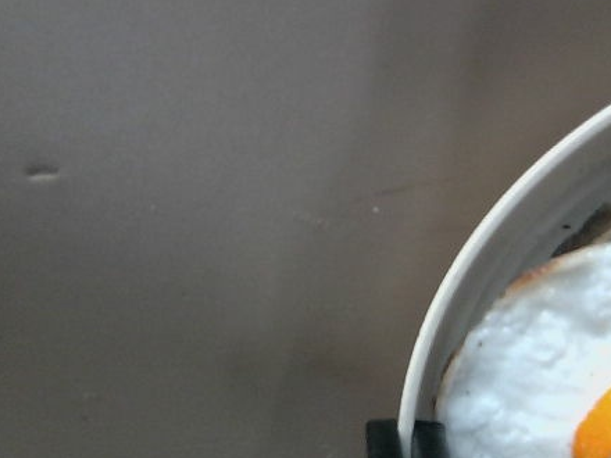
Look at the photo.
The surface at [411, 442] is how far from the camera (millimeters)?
Maybe 147 mm.

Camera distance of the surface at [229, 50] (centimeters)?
14.5 cm.

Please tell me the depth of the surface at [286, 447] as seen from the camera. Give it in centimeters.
Estimated at 17.1 cm.

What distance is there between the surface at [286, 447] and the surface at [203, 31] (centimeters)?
Approximately 10.7 cm.

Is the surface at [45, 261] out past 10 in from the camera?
No

